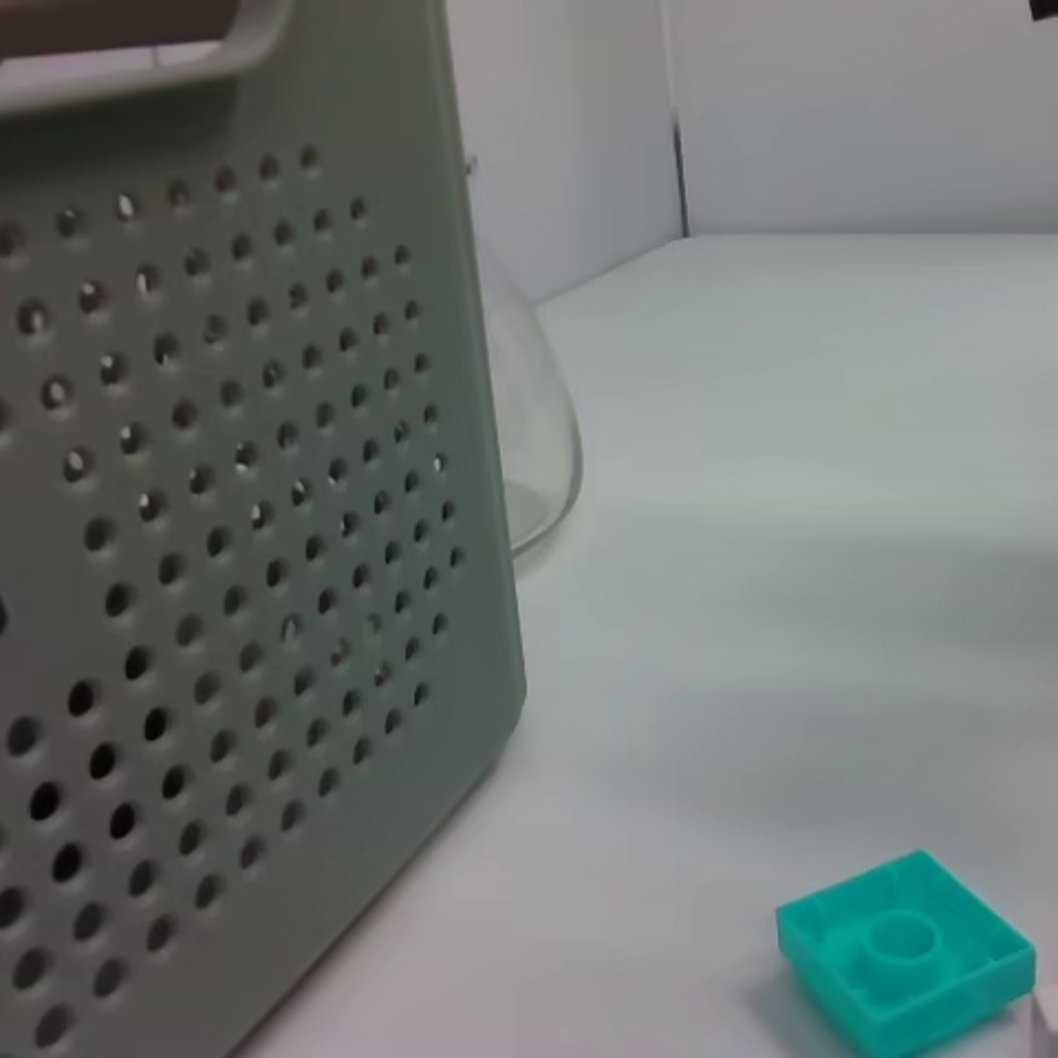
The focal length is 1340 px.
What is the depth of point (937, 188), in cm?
78.0
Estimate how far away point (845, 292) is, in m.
0.68
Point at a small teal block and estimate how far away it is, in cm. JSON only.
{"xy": [904, 957], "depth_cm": 22.8}
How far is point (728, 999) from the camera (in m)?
0.24
